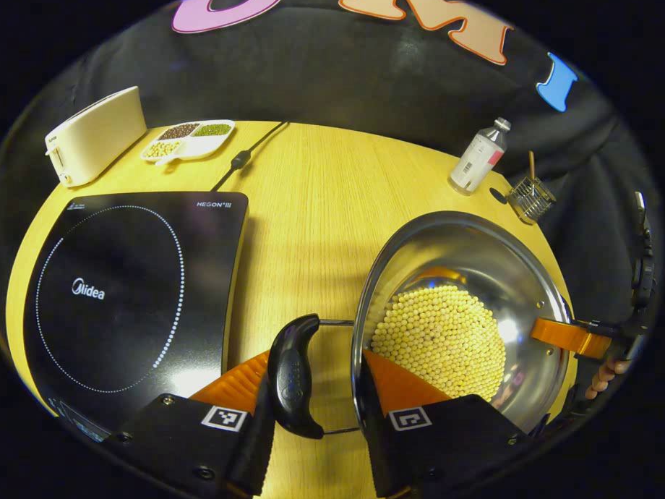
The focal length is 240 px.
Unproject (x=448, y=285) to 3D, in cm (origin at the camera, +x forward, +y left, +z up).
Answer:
(21.8, -12.2, -4.1)

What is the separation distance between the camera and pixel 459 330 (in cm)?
19.6

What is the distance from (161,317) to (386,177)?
0.346 metres

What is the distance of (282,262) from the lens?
0.217 meters

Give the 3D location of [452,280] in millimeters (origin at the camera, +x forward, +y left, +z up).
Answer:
(216, -126, -35)

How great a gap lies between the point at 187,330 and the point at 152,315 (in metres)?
0.031

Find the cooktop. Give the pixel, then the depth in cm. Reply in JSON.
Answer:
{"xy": [135, 295], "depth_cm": 12.0}

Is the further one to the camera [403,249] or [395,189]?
[395,189]

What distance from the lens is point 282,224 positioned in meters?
0.243

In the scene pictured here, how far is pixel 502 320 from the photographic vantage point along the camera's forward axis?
203 mm

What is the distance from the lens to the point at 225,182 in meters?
0.265

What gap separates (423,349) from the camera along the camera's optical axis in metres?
0.178

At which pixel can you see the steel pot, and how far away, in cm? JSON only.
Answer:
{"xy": [464, 309], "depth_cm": 21.0}

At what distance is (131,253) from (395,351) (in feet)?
0.796

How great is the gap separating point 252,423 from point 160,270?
5.45 inches

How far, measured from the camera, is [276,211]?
0.828ft

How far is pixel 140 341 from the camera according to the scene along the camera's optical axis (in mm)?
103

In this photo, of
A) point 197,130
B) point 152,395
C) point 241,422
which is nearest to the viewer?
point 241,422

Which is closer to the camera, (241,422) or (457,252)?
(241,422)
